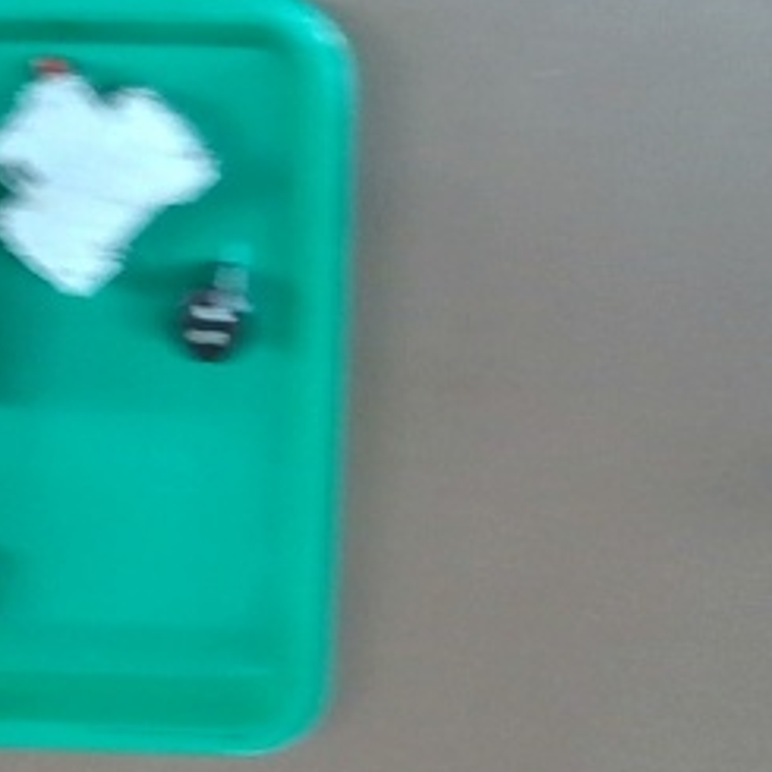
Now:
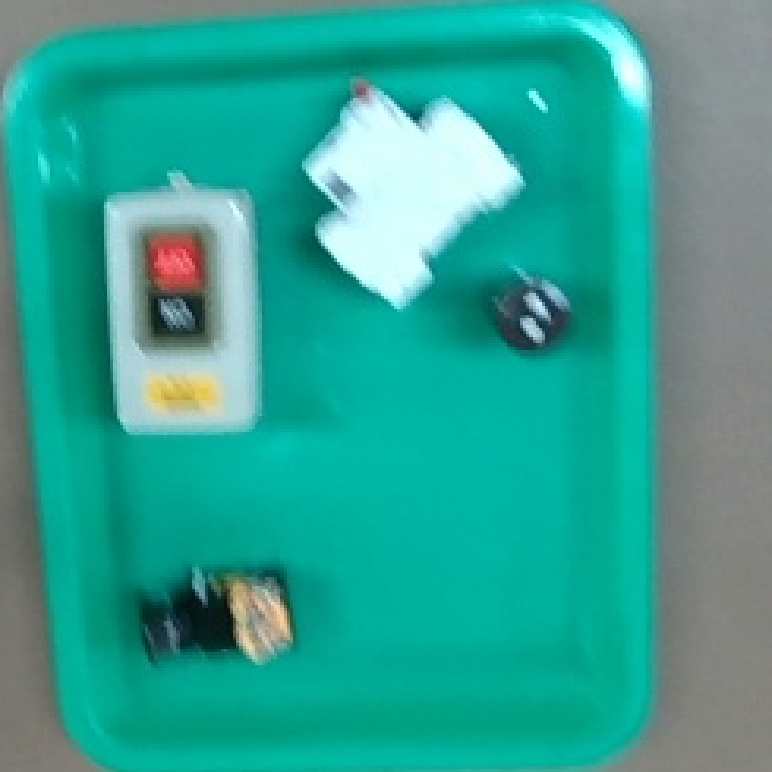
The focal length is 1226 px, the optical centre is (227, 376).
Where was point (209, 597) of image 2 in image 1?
out of view
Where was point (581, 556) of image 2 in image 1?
[267, 550]
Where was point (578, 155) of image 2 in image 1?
[284, 144]
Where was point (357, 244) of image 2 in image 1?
[37, 230]
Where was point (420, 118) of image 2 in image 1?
[112, 102]
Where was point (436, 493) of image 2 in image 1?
[126, 479]
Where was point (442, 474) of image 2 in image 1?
[133, 461]
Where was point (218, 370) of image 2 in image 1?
out of view
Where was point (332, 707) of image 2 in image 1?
[14, 680]
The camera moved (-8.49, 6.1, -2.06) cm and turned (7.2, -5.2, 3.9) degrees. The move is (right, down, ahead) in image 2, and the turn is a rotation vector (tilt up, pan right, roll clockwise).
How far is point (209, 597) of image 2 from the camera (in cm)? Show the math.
Same point in image 1: out of view, so can't triangulate
Depth by eye ≈ 54.5 cm
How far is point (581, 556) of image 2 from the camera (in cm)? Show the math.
Same point in image 1: (267, 550)
Lens distortion: small
With the camera's turn undone = (267, 550) rotated by (-7.2, 5.2, -3.9) degrees = (399, 706)
Parallax in x = 399 − 581 = -182 px
Pixels from centre = 399 − 227 = 172 px
Depth = (focal length × move right − pixels from centre × move ahead) ÷ parallax = (1226 × (-8.49) − 172 × (-2.06)) ÷ (-182) = (-10408.74 − (-354.32)) ÷ (-182) = -10054.42 ÷ (-182) = 55.2 cm
